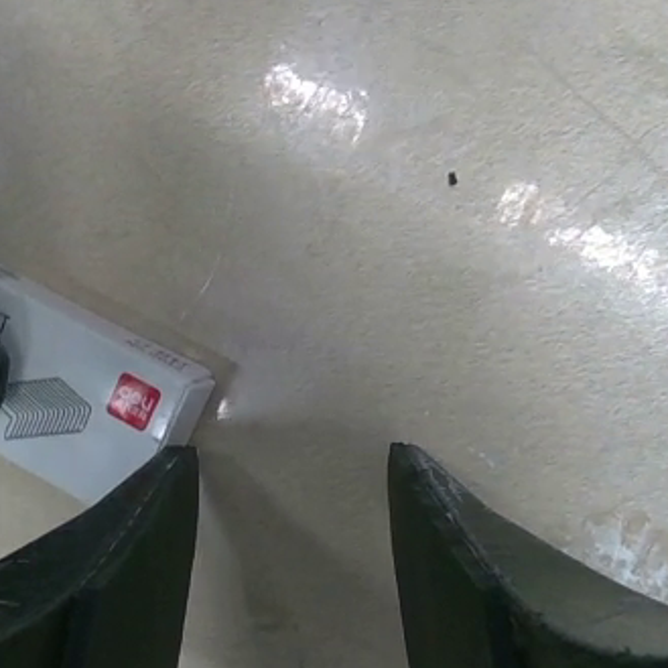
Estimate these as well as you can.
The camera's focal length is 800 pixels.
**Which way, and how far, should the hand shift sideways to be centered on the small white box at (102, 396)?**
About 0.034 m to the left.

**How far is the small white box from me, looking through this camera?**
Approximately 0.146 m.

